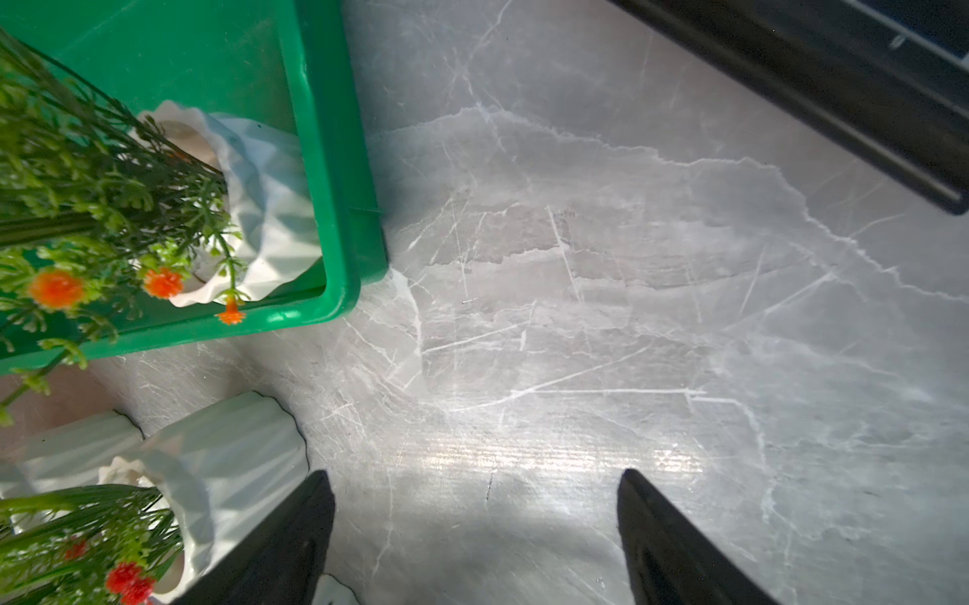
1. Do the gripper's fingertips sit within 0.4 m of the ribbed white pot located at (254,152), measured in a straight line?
Yes
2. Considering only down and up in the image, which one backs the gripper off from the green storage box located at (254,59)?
down
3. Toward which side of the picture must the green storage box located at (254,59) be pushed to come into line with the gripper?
right
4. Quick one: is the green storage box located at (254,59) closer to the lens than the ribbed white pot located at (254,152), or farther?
farther
